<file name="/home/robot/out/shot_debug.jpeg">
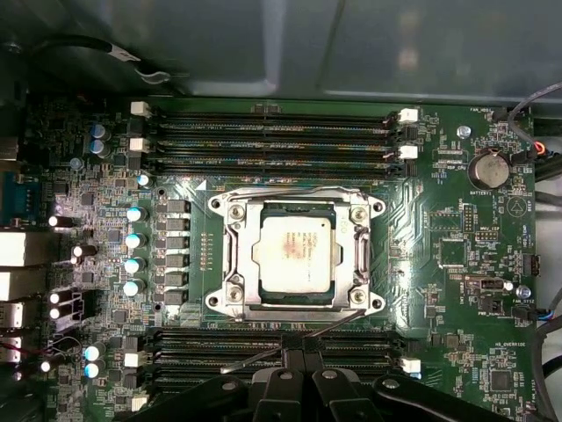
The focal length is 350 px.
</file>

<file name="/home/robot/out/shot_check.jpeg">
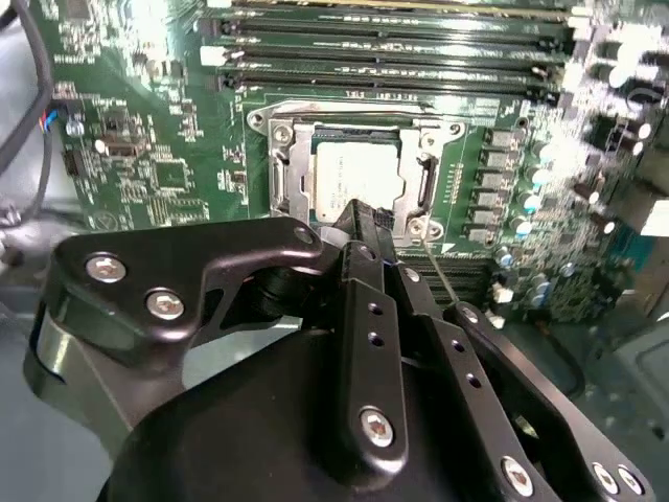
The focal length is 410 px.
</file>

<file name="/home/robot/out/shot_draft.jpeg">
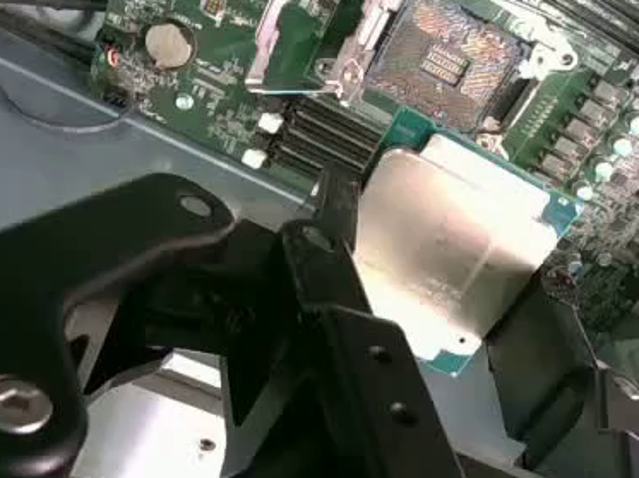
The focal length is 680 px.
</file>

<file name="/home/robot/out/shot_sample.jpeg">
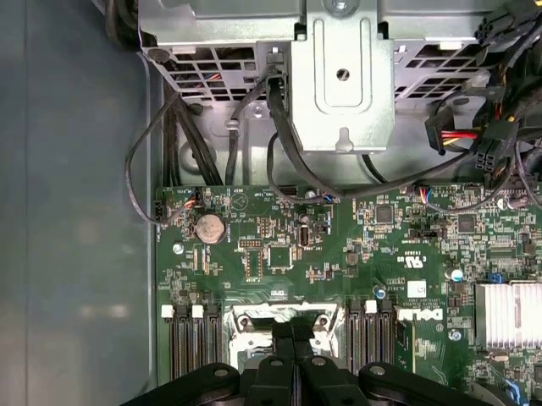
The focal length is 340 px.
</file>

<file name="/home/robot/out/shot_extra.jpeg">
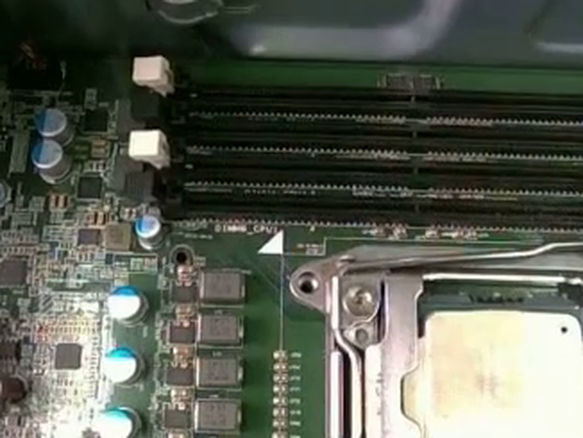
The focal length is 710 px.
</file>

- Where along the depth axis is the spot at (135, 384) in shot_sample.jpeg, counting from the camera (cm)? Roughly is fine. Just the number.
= 21
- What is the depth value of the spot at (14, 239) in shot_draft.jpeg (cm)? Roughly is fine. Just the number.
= 9
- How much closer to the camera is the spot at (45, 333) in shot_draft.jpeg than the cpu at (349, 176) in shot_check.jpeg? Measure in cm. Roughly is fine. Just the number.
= 13
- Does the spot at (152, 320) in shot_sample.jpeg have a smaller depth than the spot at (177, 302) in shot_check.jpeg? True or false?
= false
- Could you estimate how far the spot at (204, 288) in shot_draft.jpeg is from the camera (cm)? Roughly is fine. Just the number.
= 11
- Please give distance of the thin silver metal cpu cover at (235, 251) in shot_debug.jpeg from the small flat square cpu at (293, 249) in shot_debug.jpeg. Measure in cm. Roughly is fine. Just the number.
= 3
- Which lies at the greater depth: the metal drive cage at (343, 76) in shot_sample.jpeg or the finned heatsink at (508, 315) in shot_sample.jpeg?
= finned heatsink
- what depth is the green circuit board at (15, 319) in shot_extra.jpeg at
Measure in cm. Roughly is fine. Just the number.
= 17
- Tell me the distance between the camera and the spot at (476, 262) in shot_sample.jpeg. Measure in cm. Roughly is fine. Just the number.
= 24
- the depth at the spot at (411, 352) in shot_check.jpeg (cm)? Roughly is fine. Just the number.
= 10
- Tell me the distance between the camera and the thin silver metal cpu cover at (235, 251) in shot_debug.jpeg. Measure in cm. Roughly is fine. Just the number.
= 20
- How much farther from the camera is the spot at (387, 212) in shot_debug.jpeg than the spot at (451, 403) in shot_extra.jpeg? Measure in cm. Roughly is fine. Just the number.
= 4
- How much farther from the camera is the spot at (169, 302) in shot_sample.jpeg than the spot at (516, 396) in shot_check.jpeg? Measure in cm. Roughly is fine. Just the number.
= 14
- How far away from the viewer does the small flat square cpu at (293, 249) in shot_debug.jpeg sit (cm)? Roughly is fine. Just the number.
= 19
